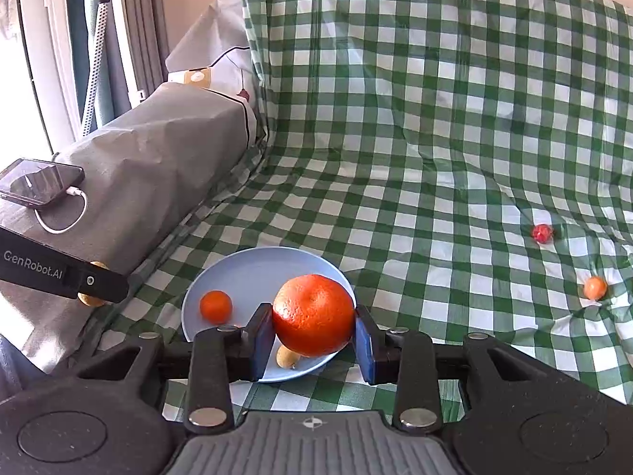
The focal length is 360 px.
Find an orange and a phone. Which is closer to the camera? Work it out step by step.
Orange: at (313, 311), depth ≈ 12.3 cm
Phone: at (35, 184), depth ≈ 32.5 cm
Comparison: 12.3 < 32.5
Answer: orange
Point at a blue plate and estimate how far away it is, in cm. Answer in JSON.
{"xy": [252, 275], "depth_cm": 43.9}
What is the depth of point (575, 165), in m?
0.54
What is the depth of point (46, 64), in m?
0.78
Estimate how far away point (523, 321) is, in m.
0.38
